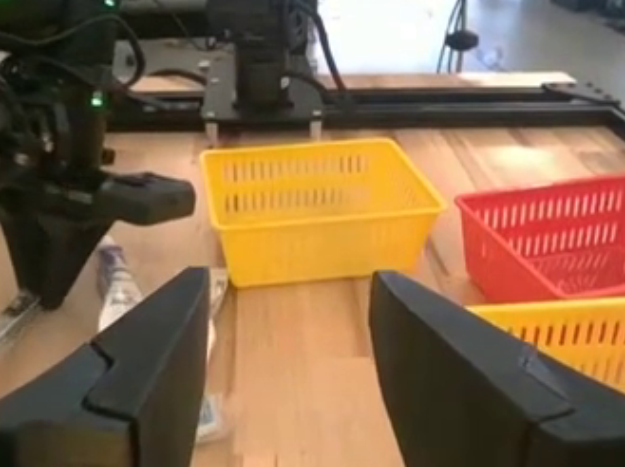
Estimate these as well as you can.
Would the red basket at x=593, y=238 have to move rightward in the picture to reach its centre? -> No.
To move the red basket at x=593, y=238 to the centre of the picture, should it be slid left or right? -> Left.
